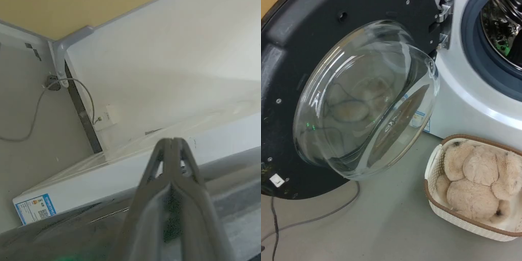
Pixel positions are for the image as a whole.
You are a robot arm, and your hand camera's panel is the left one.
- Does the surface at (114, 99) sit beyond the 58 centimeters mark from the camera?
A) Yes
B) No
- A
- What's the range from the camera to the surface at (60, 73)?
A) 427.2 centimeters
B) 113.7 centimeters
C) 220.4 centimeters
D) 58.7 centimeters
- B
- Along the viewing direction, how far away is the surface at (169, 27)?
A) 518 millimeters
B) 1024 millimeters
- B
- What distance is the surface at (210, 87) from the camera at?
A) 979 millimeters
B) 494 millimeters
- A
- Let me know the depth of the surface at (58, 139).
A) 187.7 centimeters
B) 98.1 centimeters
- B
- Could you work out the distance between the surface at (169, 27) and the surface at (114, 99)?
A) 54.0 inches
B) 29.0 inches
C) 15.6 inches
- C
